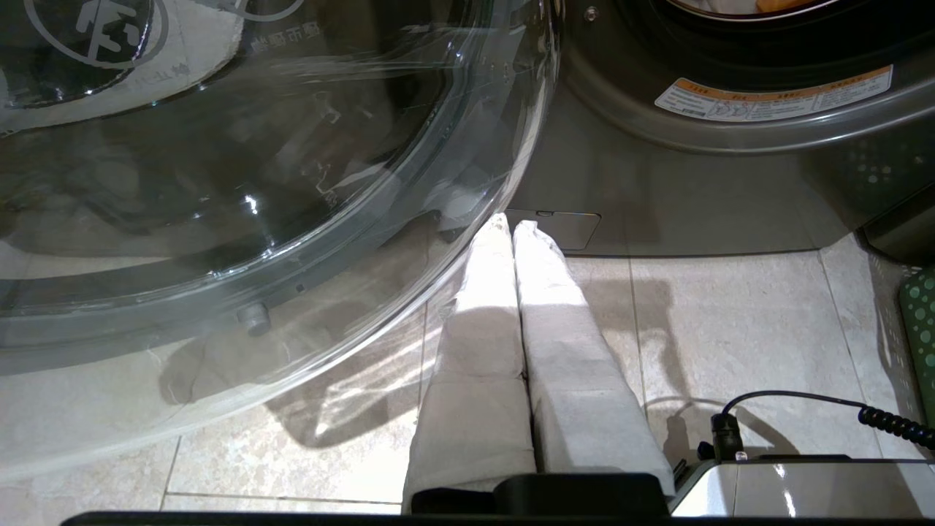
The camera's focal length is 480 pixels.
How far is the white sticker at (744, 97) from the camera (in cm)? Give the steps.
Actual size ≈ 25.4 cm
Opposite edges: (655, 103), (888, 89)
Apparent size = sqrt((888 - 655)^2 + (103 - 89)^2) = 233 px
Depth = focal length * actual size / apparent size = 480 * 25.4 / 233 = 52.3 cm
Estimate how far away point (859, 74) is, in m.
0.505
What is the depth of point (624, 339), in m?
0.775
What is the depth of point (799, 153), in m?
0.570
